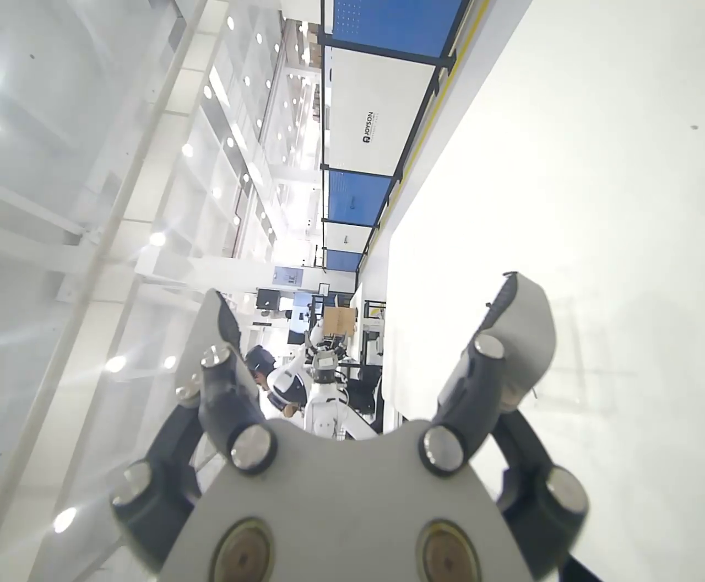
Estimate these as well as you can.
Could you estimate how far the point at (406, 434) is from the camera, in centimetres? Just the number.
6.1
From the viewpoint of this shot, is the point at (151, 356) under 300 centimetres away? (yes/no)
No
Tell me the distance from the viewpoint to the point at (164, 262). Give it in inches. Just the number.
155.4
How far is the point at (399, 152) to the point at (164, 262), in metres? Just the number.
3.946
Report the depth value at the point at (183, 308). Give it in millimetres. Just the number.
4711
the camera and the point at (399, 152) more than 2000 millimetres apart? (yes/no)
Yes
